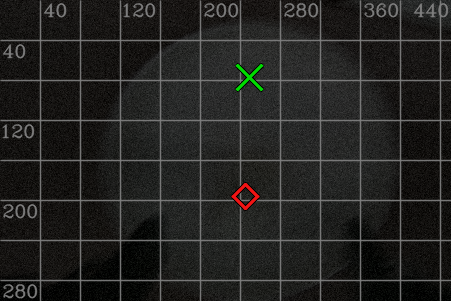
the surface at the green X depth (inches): 9.7
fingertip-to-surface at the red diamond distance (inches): 2.5
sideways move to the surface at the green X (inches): left by 0.3
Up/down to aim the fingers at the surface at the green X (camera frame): up
